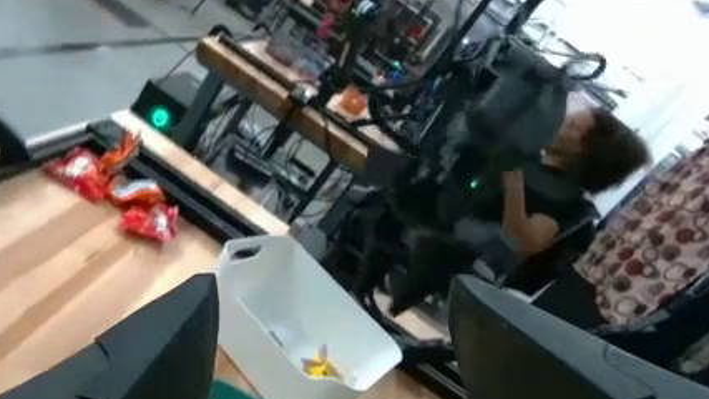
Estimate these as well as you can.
Input: Can you tell whether the red packet at (75, 170) is broader than 20 centimeters? Reply YES or NO.
Output: NO
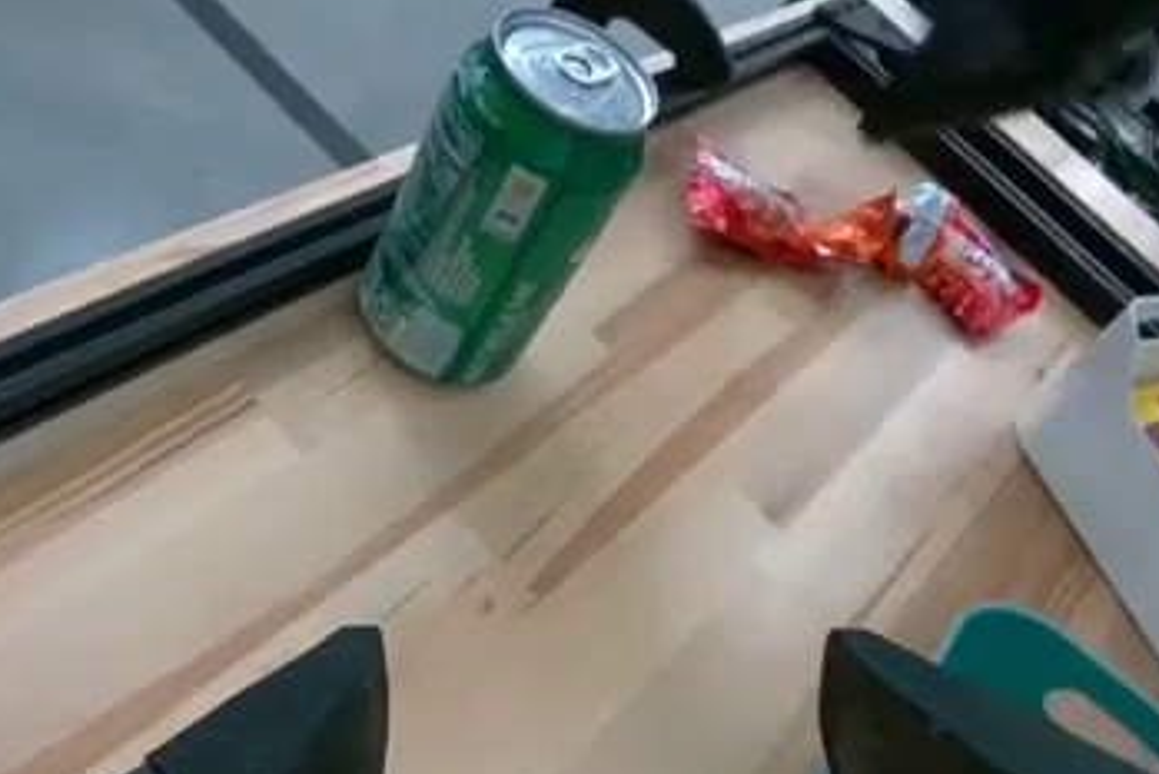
Input: Can you tell whether the green can is broader than 3 centimeters? Reply YES or NO.
Output: YES
